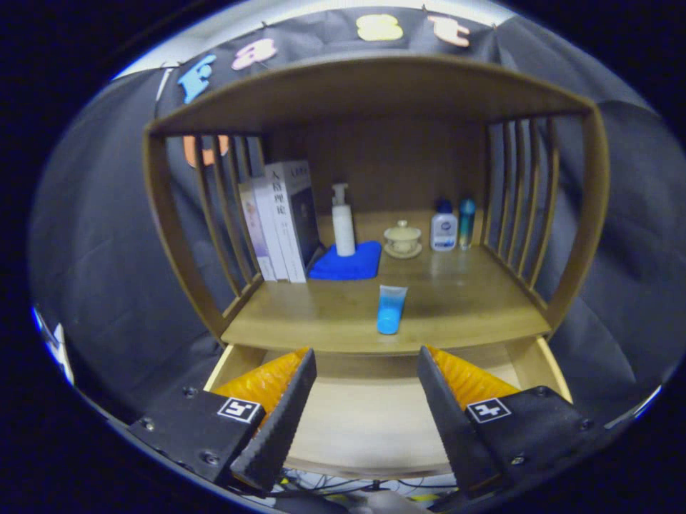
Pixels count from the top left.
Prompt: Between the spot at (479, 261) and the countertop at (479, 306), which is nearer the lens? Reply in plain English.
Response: Closer: the countertop at (479, 306)

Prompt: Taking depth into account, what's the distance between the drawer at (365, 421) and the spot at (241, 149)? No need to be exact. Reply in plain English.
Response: approx 607 millimetres

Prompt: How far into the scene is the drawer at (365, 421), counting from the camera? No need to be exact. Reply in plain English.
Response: About 259 millimetres.

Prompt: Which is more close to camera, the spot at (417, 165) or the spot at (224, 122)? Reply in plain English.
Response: The spot at (224, 122) is nearer the lens.

